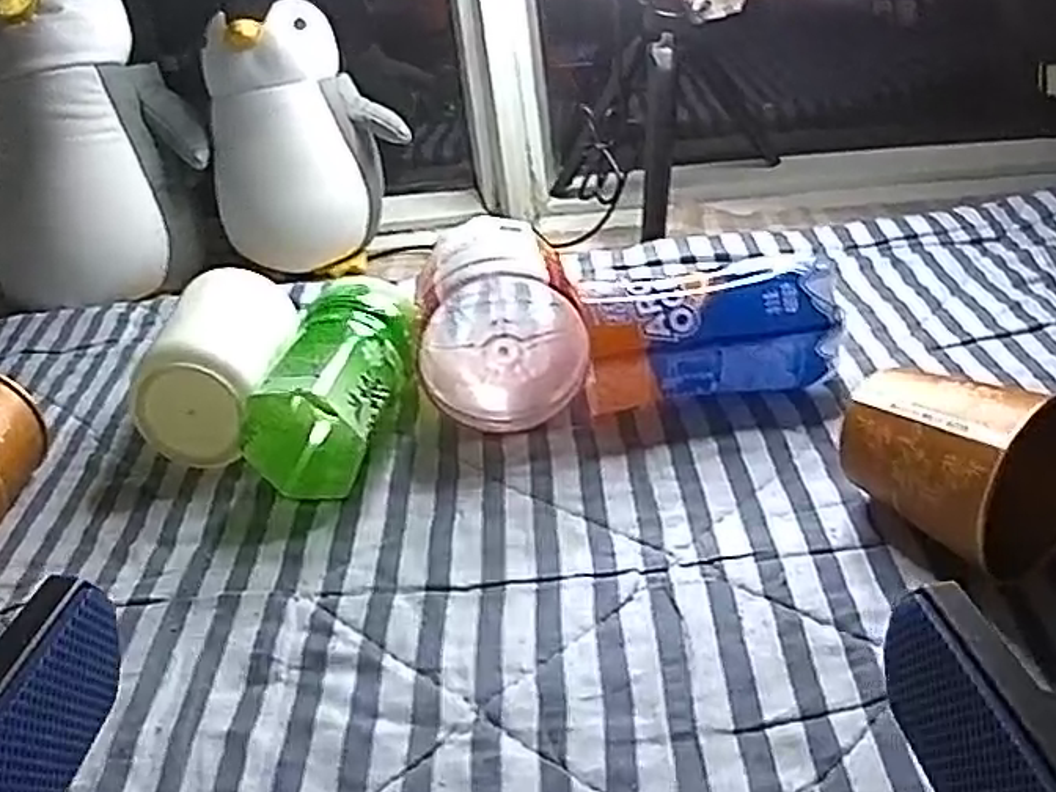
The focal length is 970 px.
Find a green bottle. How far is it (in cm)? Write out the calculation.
Location: (340, 382)
Opposite edges: (281, 353), (391, 425)
Size in the image = √((391 − 281)² + (425 − 353)²) = 131 px
Real size ≈ 6.3 cm
Distance = focal length × real size ÷ size in the image = 970 × 6.3 ÷ 131 = 46.6 cm
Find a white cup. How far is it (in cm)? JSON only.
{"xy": [236, 318], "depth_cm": 50.0}
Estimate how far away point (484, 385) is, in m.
0.475
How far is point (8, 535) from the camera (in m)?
0.440
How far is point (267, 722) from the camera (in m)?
0.319
